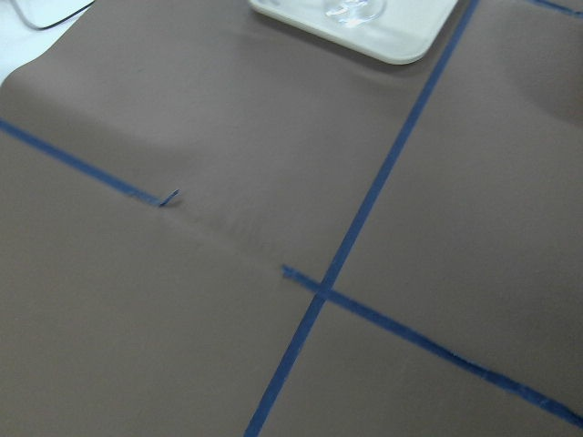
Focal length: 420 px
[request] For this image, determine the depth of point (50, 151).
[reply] 418 mm
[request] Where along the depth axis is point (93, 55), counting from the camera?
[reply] 469 mm
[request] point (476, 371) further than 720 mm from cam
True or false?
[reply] False
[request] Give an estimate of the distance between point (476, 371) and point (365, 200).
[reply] 164 mm
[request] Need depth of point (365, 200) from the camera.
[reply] 383 mm
